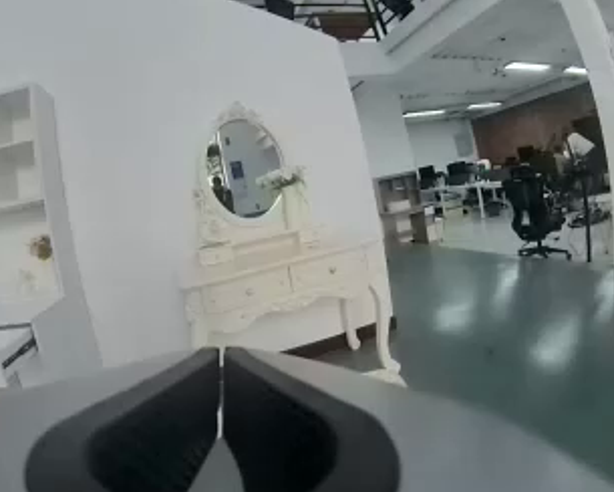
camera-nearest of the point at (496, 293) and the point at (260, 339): The point at (260, 339).
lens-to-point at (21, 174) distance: 1.2 metres.
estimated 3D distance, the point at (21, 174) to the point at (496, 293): 3.3 metres.
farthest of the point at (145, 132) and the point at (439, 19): The point at (439, 19).
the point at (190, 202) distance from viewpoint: 1.5 metres.
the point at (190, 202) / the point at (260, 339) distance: 0.9 metres.
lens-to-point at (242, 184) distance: 1.6 metres.
